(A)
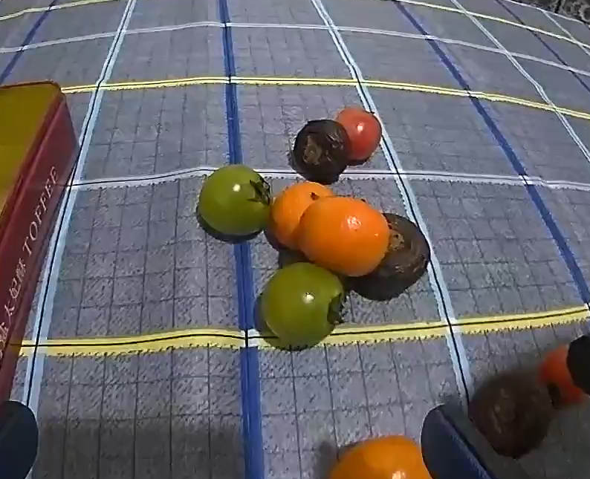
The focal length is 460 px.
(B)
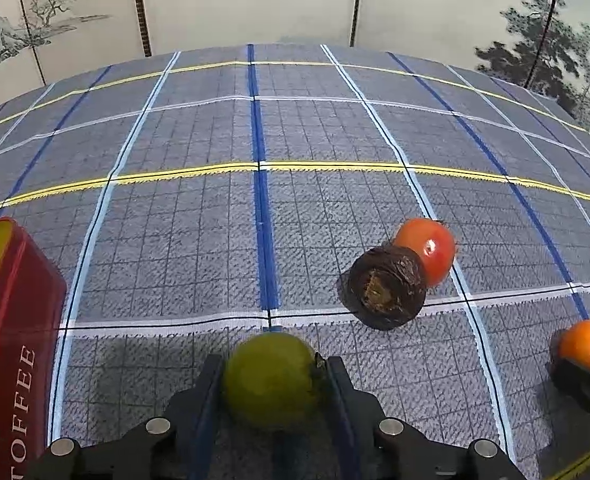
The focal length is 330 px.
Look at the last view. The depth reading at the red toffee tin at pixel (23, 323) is 0.10 m.
